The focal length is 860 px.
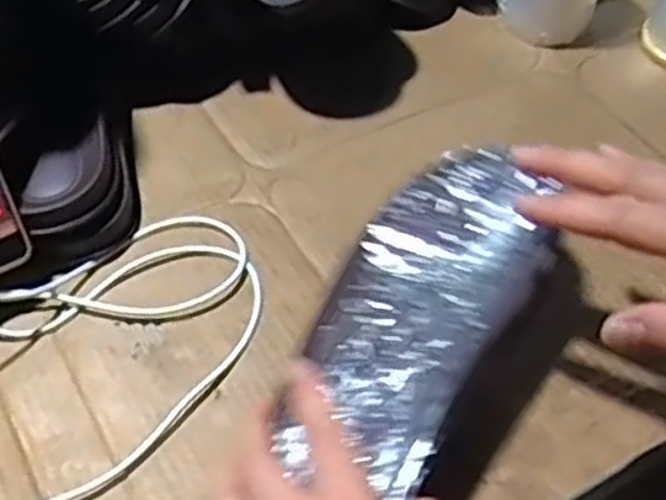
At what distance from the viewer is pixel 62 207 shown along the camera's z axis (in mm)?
470

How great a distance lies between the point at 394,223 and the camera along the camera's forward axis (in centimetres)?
45.5

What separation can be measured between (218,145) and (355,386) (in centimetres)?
22.2

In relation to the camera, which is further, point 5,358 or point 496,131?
point 496,131

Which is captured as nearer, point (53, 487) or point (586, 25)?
point (53, 487)

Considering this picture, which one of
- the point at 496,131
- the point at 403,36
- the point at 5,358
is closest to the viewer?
the point at 5,358

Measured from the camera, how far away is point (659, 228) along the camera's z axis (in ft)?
1.153

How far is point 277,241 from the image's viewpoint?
50.1 cm

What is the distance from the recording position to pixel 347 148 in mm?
551

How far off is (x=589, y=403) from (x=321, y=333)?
0.468 feet

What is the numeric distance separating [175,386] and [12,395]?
0.272ft

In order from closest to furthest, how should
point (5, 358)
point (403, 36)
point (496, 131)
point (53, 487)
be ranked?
point (53, 487) < point (5, 358) < point (496, 131) < point (403, 36)

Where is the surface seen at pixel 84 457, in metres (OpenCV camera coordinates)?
(-0.122, 0.101, 0.413)

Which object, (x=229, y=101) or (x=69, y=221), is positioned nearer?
(x=69, y=221)

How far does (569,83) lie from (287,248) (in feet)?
0.787

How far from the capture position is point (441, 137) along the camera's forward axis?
56.3 cm

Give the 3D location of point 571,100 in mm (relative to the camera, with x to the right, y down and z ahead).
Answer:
(160, -101, 586)

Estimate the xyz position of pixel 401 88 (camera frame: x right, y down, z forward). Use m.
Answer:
(0.046, -0.110, 0.584)

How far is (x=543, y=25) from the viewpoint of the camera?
2.013 feet

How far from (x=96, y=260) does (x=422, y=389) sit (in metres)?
0.211

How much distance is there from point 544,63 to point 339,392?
0.325 meters

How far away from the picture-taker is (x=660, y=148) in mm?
563

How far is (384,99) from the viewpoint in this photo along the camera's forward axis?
0.581 metres
